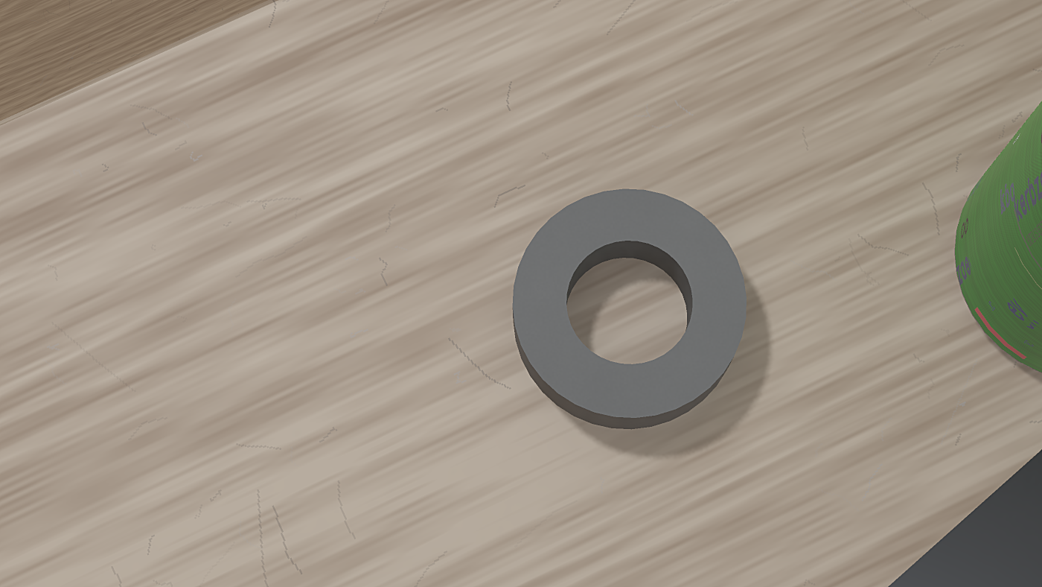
Tell me how far into the scene the spot at pixel (525, 252) sits, measured from the camera. In centimetres, please. A rough figure will do.
Answer: 53cm.
distance the spot at pixel (525, 252) and the spot at pixel (30, 17)
In centimetres, please. A rough figure will do.
Answer: 92cm.
Can you tell how far the spot at pixel (30, 17) is from the camera? In centimetres, please. A rough figure will do.
Answer: 137cm.
Could you check if the spot at pixel (641, 237) is closer to the camera than 100cm? (yes/no)
Answer: Yes.
From the camera, how far is the spot at pixel (784, 580)? In centimetres, please. A rough figure will do.
Answer: 53cm.
